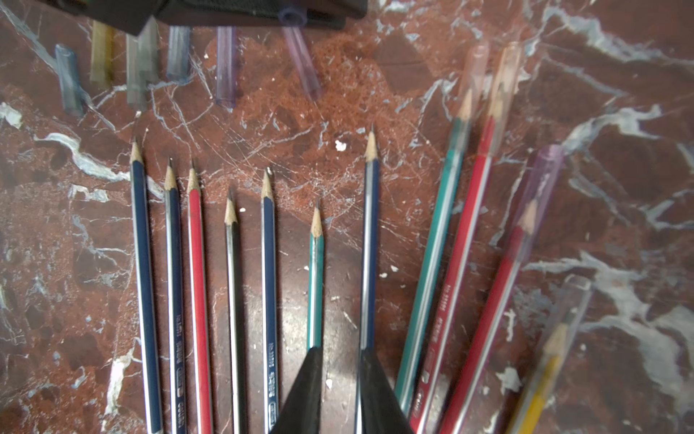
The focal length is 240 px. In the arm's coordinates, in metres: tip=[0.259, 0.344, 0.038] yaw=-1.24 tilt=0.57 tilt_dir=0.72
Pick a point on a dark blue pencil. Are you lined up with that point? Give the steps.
Dark blue pencil: pixel (271, 377)
Going straight down, the gripper lands at: (354, 331)
Gap right in the image ≈ -0.042 m
Gap up in the image ≈ -0.024 m
Image right, in the arm's axes = (cos(yaw), sin(yaw)) = (cos(-1.24), sin(-1.24)) = (0.325, -0.946)
Image up, in the arm's axes = (-sin(yaw), cos(yaw)) = (0.946, 0.325)
Move = gap right × image right + gap up × image up = -0.042 × (0.325, -0.946) + (-0.024) × (0.946, 0.325) = (-0.036, 0.032) m
New position = tip + move = (0.259, 0.344) + (-0.036, 0.032) = (0.223, 0.376) m
Length of the move = √((-0.036)² + 0.032²) = 0.048 m
Lined up (within 0.02 m)? 0.048 ≥ 0.02, so no
